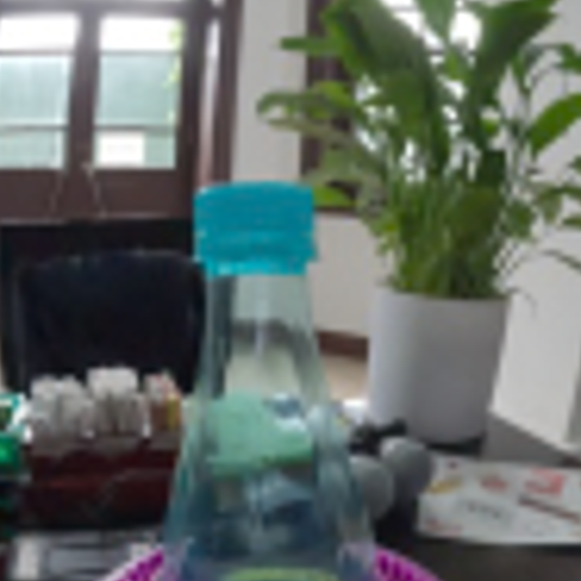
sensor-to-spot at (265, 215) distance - 10.2 centimeters
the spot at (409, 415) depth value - 68.9 centimeters
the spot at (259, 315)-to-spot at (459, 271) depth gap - 59.7 centimeters
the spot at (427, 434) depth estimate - 68.5 centimeters
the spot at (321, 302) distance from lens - 505.7 centimeters
